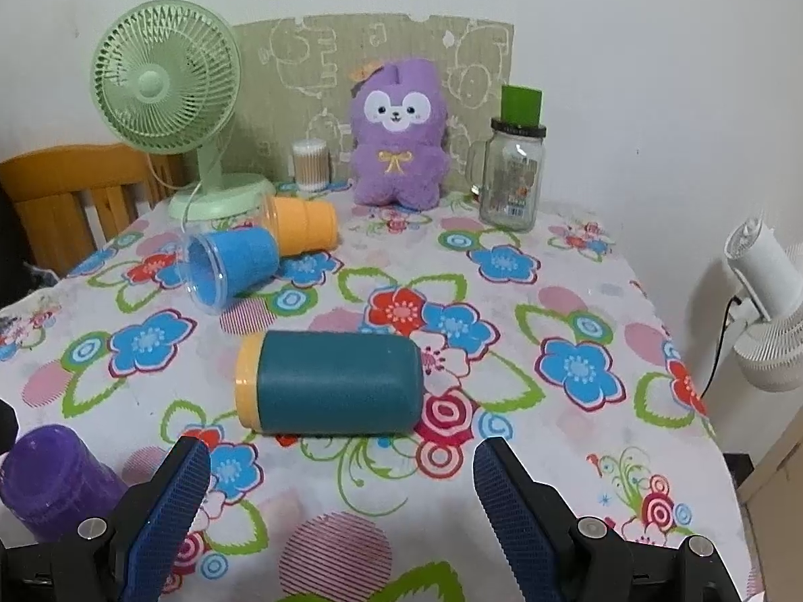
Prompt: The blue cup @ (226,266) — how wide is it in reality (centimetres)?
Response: around 6.2 centimetres

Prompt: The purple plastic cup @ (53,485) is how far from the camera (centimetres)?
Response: around 14.2 centimetres

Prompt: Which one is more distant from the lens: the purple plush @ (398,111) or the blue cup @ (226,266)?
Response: the purple plush

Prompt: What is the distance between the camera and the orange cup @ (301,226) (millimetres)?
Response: around 417 millimetres

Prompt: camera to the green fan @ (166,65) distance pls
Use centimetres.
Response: around 39.3 centimetres

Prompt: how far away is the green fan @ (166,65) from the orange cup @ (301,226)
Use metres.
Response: around 0.274 metres

